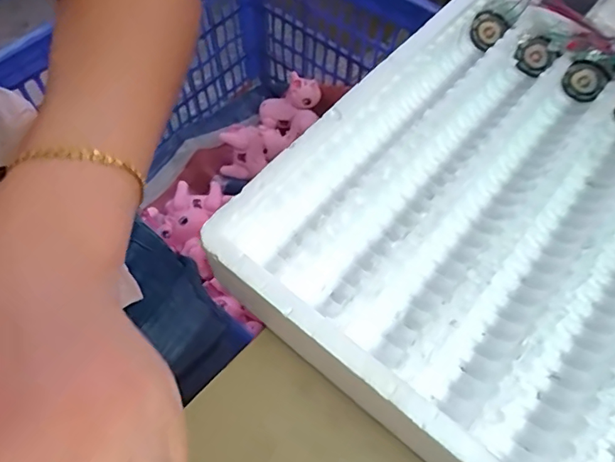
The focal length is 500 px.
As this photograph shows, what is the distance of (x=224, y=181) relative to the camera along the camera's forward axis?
3.790 ft

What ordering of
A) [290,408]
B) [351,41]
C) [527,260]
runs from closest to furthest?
[290,408] → [527,260] → [351,41]

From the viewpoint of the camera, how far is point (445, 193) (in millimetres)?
237

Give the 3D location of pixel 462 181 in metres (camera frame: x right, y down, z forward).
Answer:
(0.074, -0.024, 0.241)

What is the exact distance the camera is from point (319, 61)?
3.647ft

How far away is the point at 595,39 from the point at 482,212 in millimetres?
119

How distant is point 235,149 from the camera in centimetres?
111.5

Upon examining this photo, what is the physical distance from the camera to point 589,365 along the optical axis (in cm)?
21.8

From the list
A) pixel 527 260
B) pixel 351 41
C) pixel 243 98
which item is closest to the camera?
pixel 527 260

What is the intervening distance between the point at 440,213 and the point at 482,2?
0.158m

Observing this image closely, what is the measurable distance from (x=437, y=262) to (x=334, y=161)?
0.248 feet

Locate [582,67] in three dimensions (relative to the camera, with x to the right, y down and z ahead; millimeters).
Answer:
(159, -95, 291)

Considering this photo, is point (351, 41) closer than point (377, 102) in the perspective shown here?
No

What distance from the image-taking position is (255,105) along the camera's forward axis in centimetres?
131.4

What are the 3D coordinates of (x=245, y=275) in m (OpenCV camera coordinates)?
(-0.026, 0.018, 0.207)

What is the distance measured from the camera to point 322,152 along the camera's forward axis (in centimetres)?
25.7

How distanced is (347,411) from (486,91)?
199 mm

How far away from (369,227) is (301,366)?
0.076 m

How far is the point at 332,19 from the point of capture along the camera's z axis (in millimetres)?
990

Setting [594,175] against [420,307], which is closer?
[420,307]

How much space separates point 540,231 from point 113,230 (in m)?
0.203

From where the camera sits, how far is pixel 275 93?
131.4cm

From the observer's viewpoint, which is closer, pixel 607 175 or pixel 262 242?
pixel 262 242
